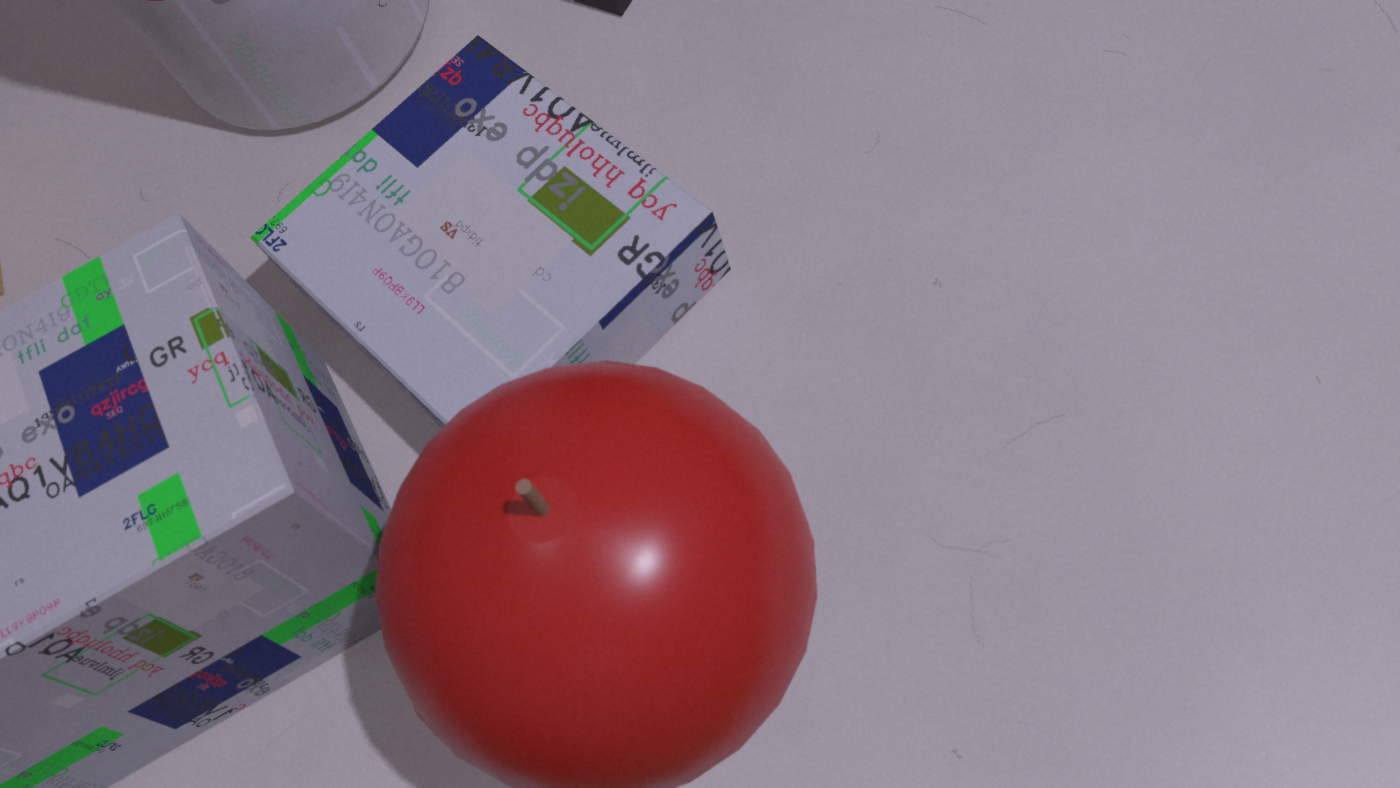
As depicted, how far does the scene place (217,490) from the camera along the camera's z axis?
23.2cm

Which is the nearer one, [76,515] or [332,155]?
[76,515]

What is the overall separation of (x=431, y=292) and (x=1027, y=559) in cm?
14.0

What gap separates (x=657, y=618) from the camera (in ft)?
0.68

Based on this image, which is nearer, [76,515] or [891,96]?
[76,515]

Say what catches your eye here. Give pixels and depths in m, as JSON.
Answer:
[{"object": "box", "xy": [493, 238], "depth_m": 0.295}]

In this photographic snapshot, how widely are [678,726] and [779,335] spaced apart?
0.11 m

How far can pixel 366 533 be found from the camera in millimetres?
264

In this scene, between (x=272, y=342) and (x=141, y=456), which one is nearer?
(x=141, y=456)

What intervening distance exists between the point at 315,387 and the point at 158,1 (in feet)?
0.33

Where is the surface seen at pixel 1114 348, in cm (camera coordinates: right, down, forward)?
(9.0, -1.0, 28.6)

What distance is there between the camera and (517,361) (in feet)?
0.92

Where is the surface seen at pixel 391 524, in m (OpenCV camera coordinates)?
(-0.054, 0.023, 0.231)

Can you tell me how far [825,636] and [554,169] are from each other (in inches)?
4.72

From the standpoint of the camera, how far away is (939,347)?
0.964 ft

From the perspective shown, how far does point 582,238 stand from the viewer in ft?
0.95

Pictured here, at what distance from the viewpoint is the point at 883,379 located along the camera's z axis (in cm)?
29.3

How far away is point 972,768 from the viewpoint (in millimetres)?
255
